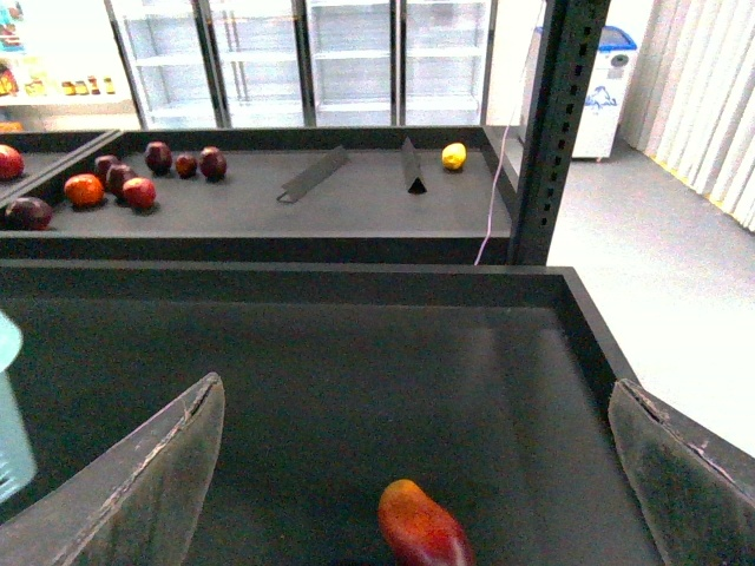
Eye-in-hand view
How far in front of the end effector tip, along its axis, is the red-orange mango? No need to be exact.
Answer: 0.19 metres
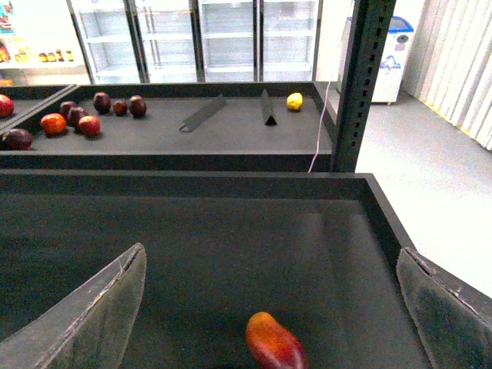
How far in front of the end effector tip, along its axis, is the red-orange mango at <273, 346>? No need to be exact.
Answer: 0.19 metres
